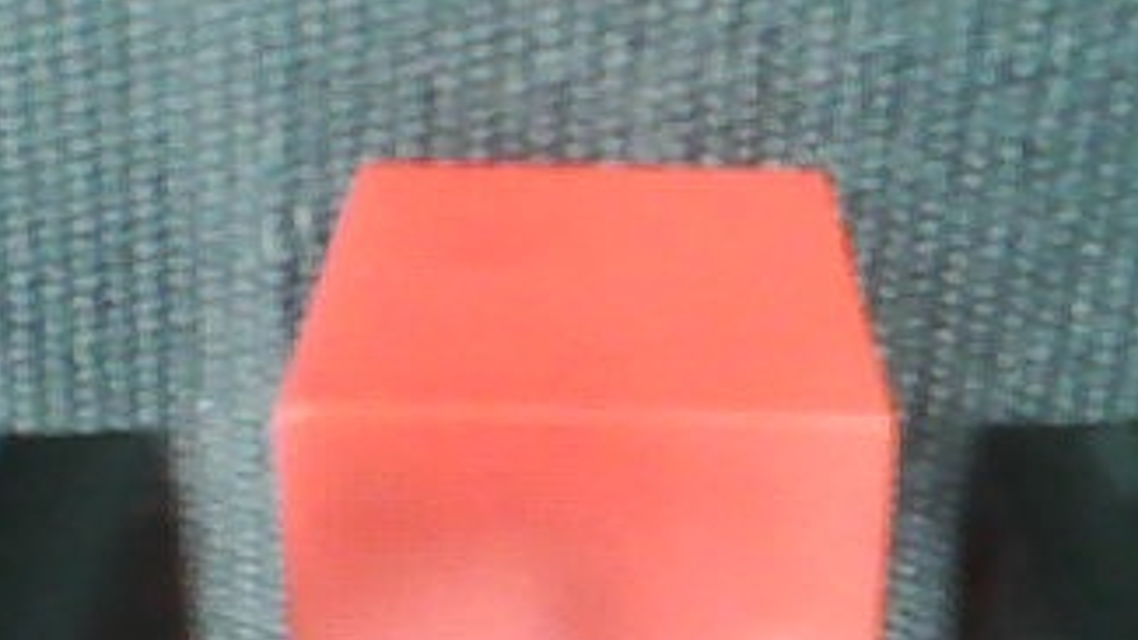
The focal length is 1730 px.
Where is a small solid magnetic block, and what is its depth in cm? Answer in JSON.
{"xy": [593, 431], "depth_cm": 9.0}
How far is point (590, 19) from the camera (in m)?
0.116
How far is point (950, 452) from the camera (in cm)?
12.7
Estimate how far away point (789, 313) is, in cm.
10.0
